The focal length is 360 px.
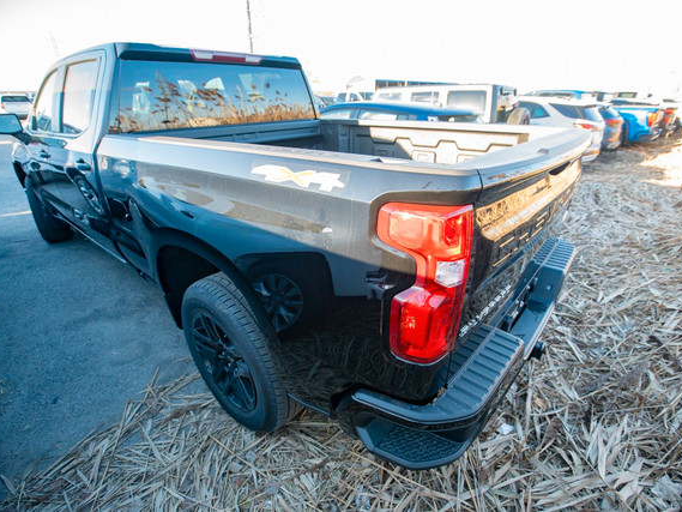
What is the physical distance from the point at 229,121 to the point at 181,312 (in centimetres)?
166

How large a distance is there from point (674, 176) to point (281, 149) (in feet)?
31.9

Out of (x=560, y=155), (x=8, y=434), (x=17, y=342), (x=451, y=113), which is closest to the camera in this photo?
(x=560, y=155)

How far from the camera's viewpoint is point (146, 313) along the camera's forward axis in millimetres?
3365

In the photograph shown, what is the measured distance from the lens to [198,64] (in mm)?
2833

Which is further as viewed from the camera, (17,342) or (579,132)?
(17,342)

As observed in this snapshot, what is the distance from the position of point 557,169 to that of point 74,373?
3.42 metres

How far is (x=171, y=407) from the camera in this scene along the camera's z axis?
2.39 m

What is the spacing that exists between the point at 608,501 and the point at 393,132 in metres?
2.86

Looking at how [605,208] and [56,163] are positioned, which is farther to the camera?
[605,208]

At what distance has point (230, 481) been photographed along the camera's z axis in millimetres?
1917

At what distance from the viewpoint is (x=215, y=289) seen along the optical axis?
184 cm

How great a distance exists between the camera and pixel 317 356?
1.56 meters

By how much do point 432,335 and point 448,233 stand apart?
0.36 m

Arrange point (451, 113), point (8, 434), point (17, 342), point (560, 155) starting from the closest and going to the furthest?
1. point (560, 155)
2. point (8, 434)
3. point (17, 342)
4. point (451, 113)

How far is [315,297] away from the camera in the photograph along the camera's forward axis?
145 centimetres

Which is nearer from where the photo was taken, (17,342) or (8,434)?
(8,434)

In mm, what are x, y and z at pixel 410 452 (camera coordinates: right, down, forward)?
(271, 763, 1374)

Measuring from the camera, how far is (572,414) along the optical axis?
222cm

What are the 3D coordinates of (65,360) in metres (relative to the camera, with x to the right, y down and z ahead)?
(-2.11, 0.80, 2.79)

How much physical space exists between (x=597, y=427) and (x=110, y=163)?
3434 millimetres

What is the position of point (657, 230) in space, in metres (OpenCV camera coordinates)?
(4.35, -0.35, 4.77)

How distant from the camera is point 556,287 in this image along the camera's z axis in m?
2.24
